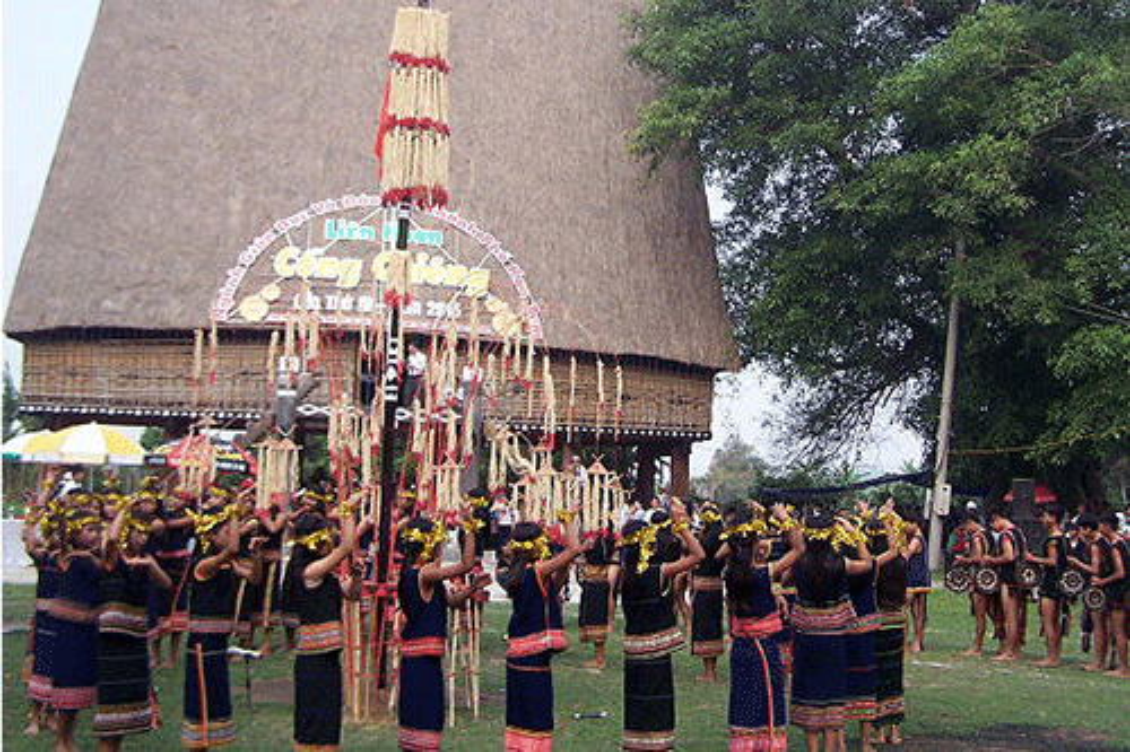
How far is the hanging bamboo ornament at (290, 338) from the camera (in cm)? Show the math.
Opposite edges: (292, 318), (288, 357)
True size ≈ 28.6 cm
Size in pixels = sqrt((292 - 288)^2 + (357 - 318)^2) = 39 px
Focal length ≈ 1340 px
Depth = focal length * true size / size in pixels = 1340 * 28.6 / 39 = 982.7 cm
